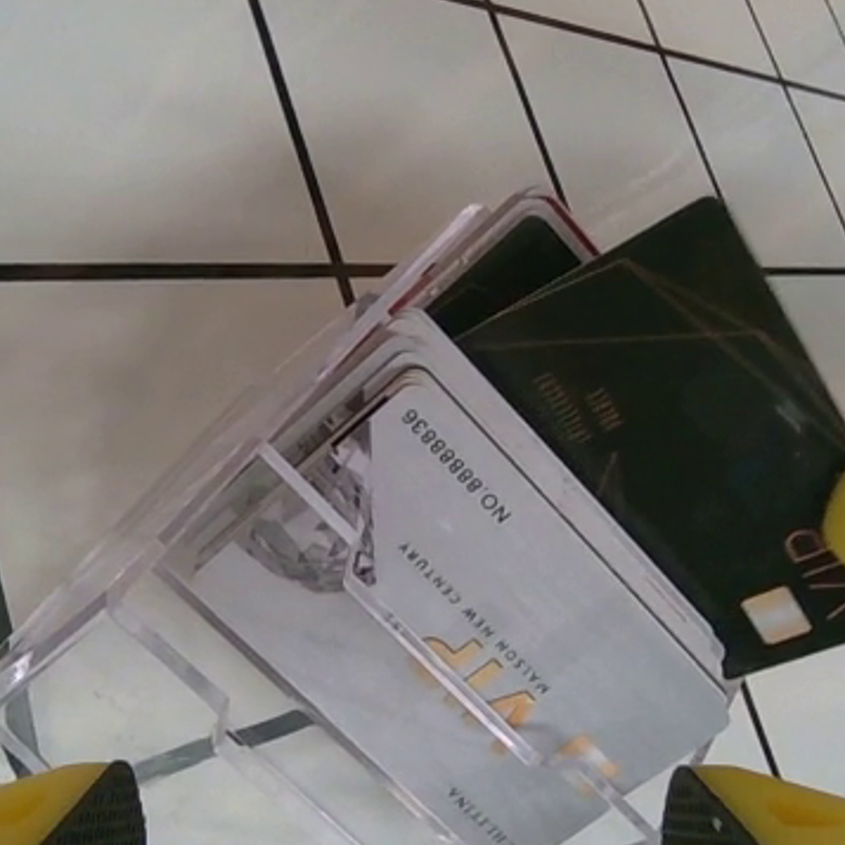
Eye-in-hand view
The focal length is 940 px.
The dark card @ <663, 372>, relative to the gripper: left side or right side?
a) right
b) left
a
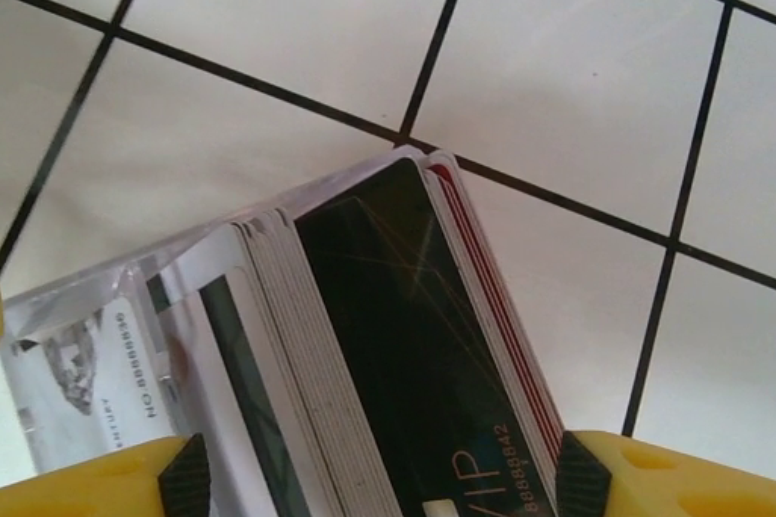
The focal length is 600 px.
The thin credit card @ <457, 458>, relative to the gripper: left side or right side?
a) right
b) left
a
